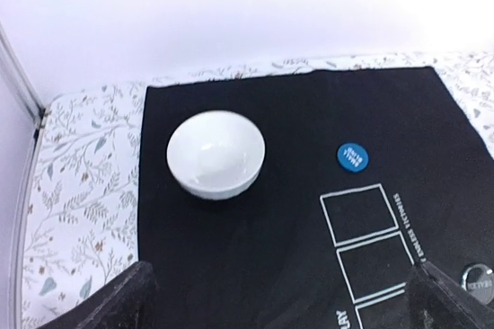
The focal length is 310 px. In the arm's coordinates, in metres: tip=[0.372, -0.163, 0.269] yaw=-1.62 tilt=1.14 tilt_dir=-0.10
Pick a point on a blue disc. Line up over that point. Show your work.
Blue disc: at (351, 154)
Spot straight below the gripper: (256, 324)
Gap right in the image ≈ 0.135 m
Gap up in the image ≈ 0.238 m
Image right, in the arm's axes = (cos(yaw), sin(yaw)) = (cos(-1.62), sin(-1.62)) = (-0.049, -0.999)
Image up, in the arm's axes = (-sin(yaw), cos(yaw)) = (0.999, -0.049)
Move = gap right × image right + gap up × image up = 0.135 × (-0.049, -0.999) + 0.238 × (0.999, -0.049) = (0.231, -0.147) m
Goal = tip + move = (0.372, -0.163) + (0.231, -0.147) = (0.603, -0.310) m
Length of the move = √(0.231² + (-0.147)²) = 0.274 m
Lined up to begin with (within 0.02 m)? 0.274 ≥ 0.02, so no
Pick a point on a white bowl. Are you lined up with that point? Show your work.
White bowl: at (216, 149)
Spot straight below the gripper: (256, 324)
Gap right in the image ≈ -0.062 m
Gap up in the image ≈ 0.218 m
Image right, in the arm's axes = (cos(yaw), sin(yaw)) = (cos(-1.62), sin(-1.62)) = (-0.049, -0.999)
Image up, in the arm's axes = (-sin(yaw), cos(yaw)) = (0.999, -0.049)
Move = gap right × image right + gap up × image up = -0.062 × (-0.049, -0.999) + 0.218 × (0.999, -0.049) = (0.221, 0.051) m
Goal = tip + move = (0.372, -0.163) + (0.221, 0.051) = (0.593, -0.112) m
Length of the move = √(0.221² + 0.051²) = 0.227 m
Lined up (within 0.02 m)? 0.227 ≥ 0.02, so no
